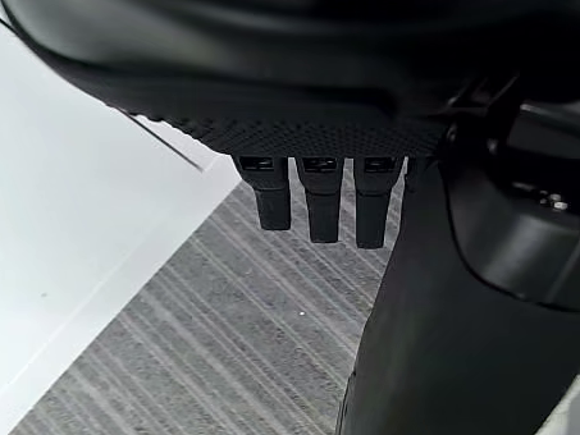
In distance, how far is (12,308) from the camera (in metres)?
0.470

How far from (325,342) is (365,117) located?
20.67 inches

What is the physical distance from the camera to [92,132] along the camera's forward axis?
1.226ft

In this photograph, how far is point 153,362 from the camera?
60.4 cm

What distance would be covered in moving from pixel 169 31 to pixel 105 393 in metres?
0.679

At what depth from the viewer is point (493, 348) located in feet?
0.220

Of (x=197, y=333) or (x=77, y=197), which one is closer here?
(x=77, y=197)

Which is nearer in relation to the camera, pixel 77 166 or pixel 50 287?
pixel 77 166

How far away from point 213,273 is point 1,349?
250mm

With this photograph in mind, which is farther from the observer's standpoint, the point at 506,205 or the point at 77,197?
the point at 77,197

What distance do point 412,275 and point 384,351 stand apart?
2.1 cm

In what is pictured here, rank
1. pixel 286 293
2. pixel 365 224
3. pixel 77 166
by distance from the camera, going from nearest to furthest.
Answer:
pixel 365 224, pixel 77 166, pixel 286 293

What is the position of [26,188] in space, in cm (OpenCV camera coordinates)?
(-21.9, -2.3, 37.1)

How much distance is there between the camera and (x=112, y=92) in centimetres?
6.7

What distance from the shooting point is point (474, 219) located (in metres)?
0.062

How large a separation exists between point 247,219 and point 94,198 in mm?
218

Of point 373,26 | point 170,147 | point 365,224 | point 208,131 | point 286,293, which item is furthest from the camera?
point 286,293

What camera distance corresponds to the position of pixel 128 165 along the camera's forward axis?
17.03 inches

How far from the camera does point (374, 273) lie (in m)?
0.552

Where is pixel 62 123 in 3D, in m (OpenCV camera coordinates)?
(-0.178, -0.074, 0.349)

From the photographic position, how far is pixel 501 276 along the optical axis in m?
0.060

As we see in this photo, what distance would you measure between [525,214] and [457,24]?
29 millimetres

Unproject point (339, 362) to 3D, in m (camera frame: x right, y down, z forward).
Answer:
(0.071, 0.206, 0.541)
